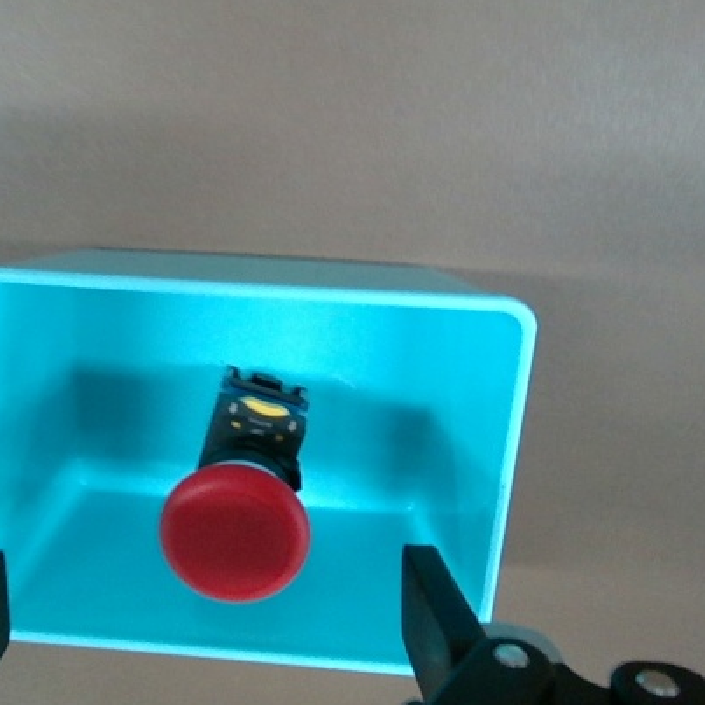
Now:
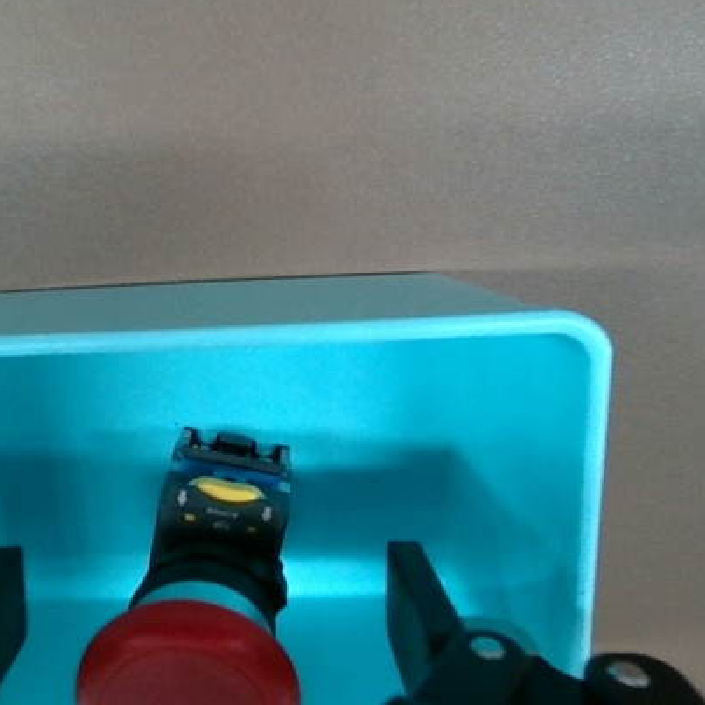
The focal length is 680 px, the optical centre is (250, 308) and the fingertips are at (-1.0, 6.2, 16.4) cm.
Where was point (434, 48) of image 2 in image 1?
[447, 97]
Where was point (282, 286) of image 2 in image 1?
[316, 264]
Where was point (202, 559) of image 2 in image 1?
[245, 448]
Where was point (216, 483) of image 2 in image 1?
[256, 401]
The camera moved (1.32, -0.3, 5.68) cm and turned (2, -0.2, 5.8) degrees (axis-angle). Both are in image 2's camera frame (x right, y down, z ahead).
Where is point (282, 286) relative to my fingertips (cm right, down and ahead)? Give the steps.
Match in image 1: (316, 264)
Lens distortion: small
Corrected for the turn = (316, 264) rotated by (-2, 0.2, -5.8) degrees = (315, 281)
Shift in x = 315 - 282 = 33 px
Pixels from centre = 315 - 250 = 65 px
Depth = (focal length × move right - pixels from centre × move ahead) / shift = (680 × 1.32 - 65 × 5.68) / 33 = (897.6 - 369.2) / 33 = 528.4 / 33 = 16.0 cm
Right of the camera = (x - centre x) × depth / focal length = (282 - 250) × 16.0 / 680 = 0.8 cm
Down from the camera = (y - centre y) × depth / focal length = (286 - 308) × 16.0 / 680 = -0.5 cm
Offset = (right, down, depth) - fingertips = (0.8, -0.5, 16.0) - (-1.0, 6.2, 16.4) = (1.8, -6.7, -0.4) cm
Would the fingertips close on that exact spot? no
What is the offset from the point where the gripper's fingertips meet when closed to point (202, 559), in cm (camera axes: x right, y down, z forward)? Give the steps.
Match in image 1: (245, 448)
Lens distortion: small
Corrected for the turn = (245, 448) rotated by (-2, 0.2, -5.8) degrees = (263, 473)
Shift in y = 473 - 559 = -86 px
Pixels from centre = 473 - 308 = 165 px
Depth = (focal length × move down - pixels from centre × move ahead) / shift = (680 × (-0.3) - 165 × 5.68) / (-86) = (-204 - 937.2) / (-86) = -1141.2 / (-86) = 13.3 cm
Right of the camera = (x - centre x) × depth / focal length = (202 - 250) × 13.3 / 680 = -0.9 cm
Down from the camera = (y - centre y) × depth / focal length = (559 - 308) × 13.3 / 680 = 4.9 cm
Offset = (right, down, depth) - fingertips = (-0.9, 4.9, 13.3) - (-1.0, 6.2, 16.4) = (0.1, -1.3, -3.1) cm
Would the fingertips close on that exact spot? maybe
